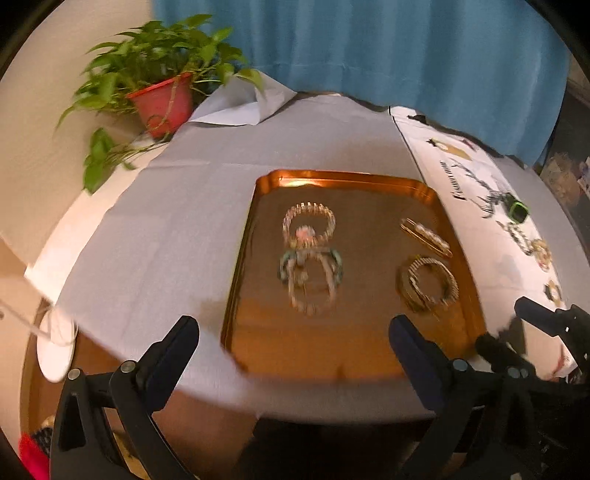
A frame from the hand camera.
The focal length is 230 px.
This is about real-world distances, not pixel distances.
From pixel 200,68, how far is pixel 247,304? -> approximately 480 millimeters
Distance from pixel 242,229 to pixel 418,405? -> approximately 256 millimeters
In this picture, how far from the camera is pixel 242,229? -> approximately 254 millimeters
